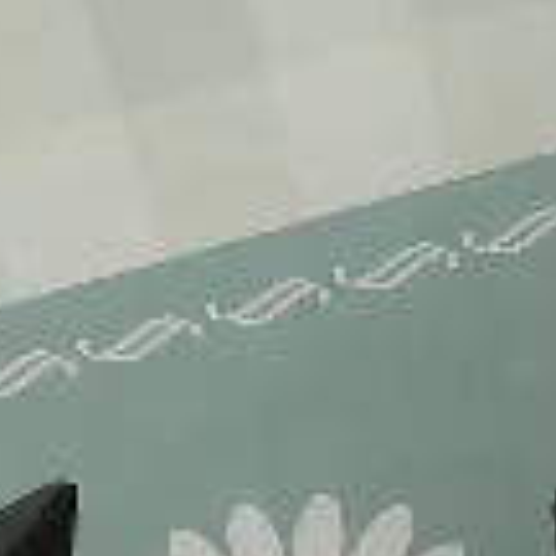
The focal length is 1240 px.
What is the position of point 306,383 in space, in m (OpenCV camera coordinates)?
(0.008, 0.028, 0.330)

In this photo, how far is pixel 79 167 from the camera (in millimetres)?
315

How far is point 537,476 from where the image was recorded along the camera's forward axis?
337mm

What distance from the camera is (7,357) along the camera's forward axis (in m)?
0.325

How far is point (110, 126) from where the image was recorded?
313 millimetres

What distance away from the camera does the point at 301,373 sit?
12.95 inches

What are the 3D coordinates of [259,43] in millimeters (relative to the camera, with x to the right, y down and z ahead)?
(-4, -58, 310)

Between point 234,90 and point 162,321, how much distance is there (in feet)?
0.206

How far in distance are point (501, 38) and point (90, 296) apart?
12.4cm

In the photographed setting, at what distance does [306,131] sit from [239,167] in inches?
0.76

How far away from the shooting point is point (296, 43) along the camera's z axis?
0.311 metres

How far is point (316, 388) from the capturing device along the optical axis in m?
0.330

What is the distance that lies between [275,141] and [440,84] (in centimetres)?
4.4

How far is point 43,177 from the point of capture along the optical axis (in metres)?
0.315

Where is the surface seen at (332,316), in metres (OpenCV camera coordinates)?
(0.014, 0.010, 0.326)

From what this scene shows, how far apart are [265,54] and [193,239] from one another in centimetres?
5.0

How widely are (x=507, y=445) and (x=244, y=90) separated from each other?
119 mm

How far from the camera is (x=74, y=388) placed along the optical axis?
0.327m
